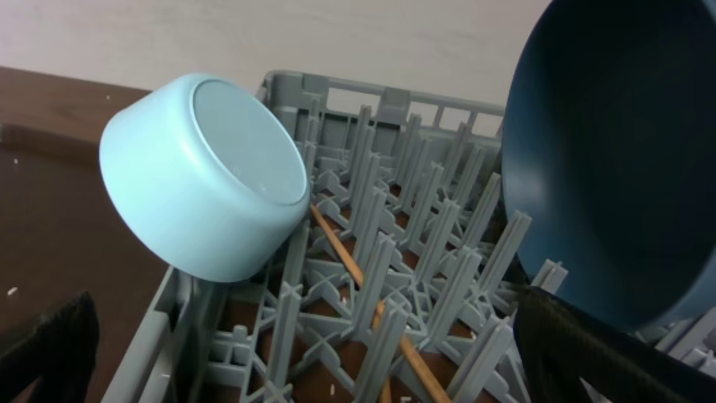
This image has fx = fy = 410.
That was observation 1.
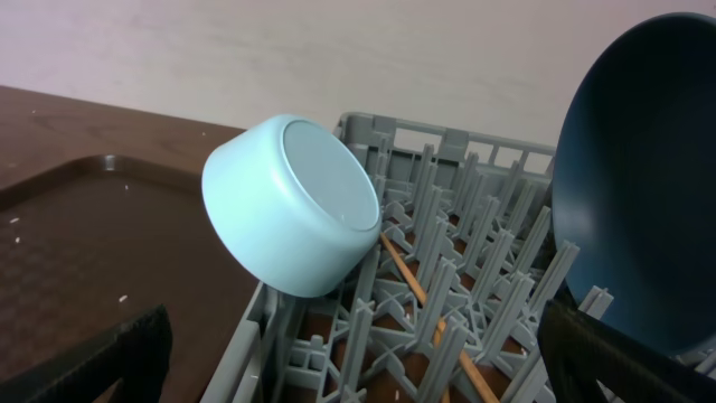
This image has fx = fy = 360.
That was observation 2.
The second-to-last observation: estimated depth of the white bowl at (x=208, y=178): 0.179 metres
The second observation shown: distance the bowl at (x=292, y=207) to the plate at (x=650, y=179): 0.254 metres
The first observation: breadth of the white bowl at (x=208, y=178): 0.102 metres
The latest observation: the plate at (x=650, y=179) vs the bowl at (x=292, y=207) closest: The bowl
